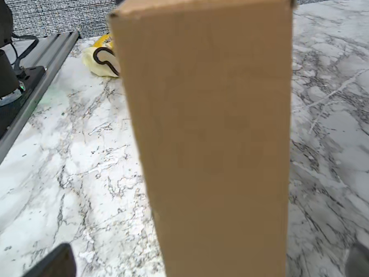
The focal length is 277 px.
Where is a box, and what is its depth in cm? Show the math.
Location: (214, 143)
Edges: (127, 101), (291, 110)
Apparent size = √((291 - 127)² + (110 - 101)²) = 164 px
Physical size ≈ 4.9 cm
Depth = focal length × physical size / apparent size = 277 × 4.9 / 164 = 8.3 cm
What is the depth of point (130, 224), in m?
0.221
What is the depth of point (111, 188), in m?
0.254
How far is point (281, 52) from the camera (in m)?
0.080
